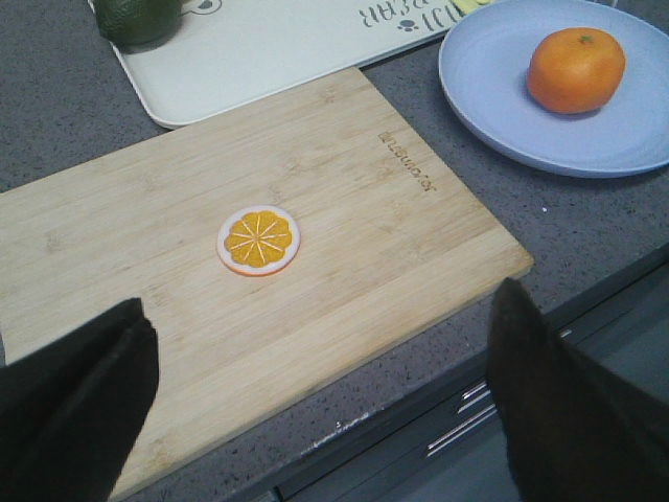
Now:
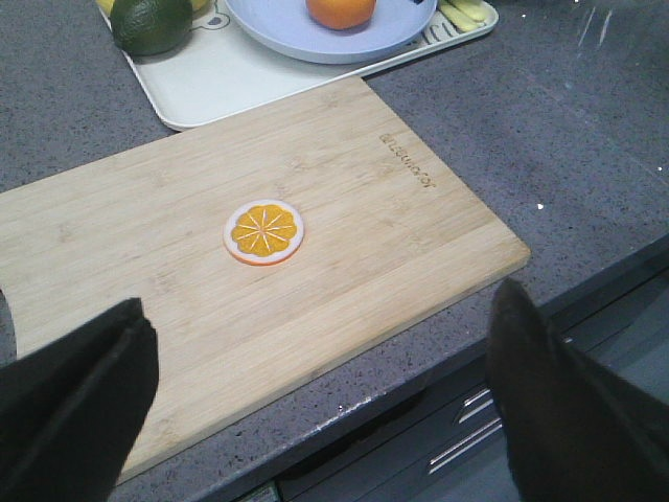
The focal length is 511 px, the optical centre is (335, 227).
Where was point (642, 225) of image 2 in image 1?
[649, 229]
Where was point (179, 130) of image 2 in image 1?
[170, 128]
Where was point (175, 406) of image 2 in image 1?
[169, 427]
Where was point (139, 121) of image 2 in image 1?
[128, 117]
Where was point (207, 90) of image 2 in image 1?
[199, 82]
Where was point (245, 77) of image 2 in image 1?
[238, 68]
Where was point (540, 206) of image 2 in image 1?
[544, 209]
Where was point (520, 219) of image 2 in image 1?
[523, 223]
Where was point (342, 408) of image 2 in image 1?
[339, 424]
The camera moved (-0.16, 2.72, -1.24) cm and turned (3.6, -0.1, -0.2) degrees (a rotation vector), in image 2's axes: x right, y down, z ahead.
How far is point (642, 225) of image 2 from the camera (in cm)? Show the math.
Match in image 1: (649, 229)
Lens distortion: small
Corrected for the turn = (649, 229) rotated by (-3.6, 0.1, 0.2) degrees = (651, 262)
Disparity in y = 262 - 225 = 37 px
Pixels from centre = 262 - 227 = 35 px
Depth = (focal length * move down - pixels from centre * move ahead) / disparity = (511 * 2.72 - 35 * (-1.24)) / 37 = (1389.92 - (-43.4)) / 37 = 1433.32 / 37 = 38.7 cm
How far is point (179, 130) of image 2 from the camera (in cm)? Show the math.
Match in image 1: (170, 128)
Lens distortion: small
Corrected for the turn = (170, 128) rotated by (-3.6, 0.1, 0.2) degrees = (173, 160)
Disparity in y = 160 - 130 = 30 px
Pixels from centre = 160 - 227 = -67 px
Depth = (focal length * move down - pixels from centre * move ahead) / disparity = (511 * 2.72 - (-67) * (-1.24)) / 30 = (1389.92 - 83.08) / 30 = 1306.84 / 30 = 43.6 cm
